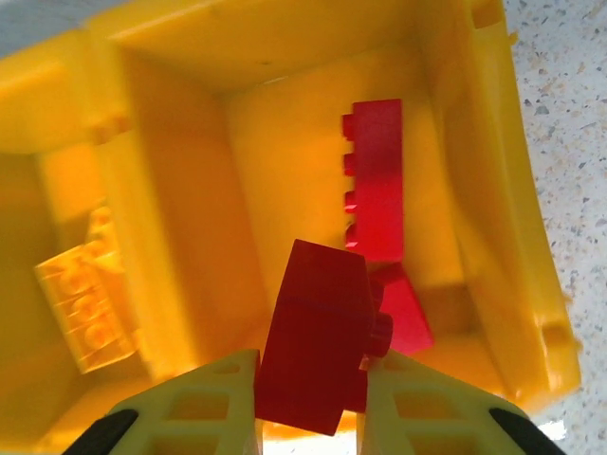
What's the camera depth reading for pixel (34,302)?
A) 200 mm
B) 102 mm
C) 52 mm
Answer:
A)
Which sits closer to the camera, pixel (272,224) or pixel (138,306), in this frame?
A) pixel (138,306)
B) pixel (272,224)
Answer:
A)
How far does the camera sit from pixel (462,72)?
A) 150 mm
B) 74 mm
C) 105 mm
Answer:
C)
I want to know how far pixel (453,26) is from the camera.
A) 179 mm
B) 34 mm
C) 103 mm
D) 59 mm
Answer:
C)
